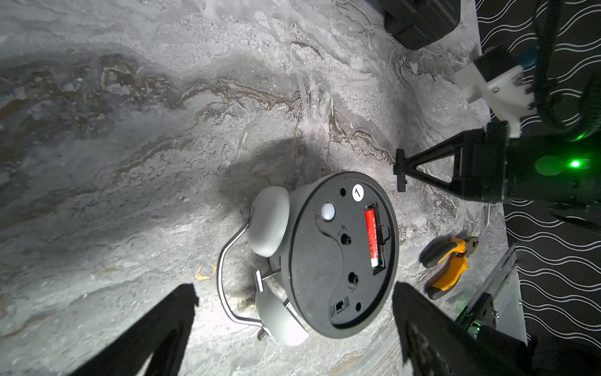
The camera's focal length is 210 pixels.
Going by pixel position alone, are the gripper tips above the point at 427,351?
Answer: Yes.
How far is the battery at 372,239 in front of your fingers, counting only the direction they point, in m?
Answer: I'd say 0.077 metres.
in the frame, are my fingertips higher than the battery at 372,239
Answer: No.
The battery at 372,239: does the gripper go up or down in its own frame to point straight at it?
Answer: For pointing at the battery at 372,239, the required vertical shift in the gripper frame is down.
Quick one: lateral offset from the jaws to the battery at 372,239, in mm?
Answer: For the battery at 372,239: 66 millimetres to the right.
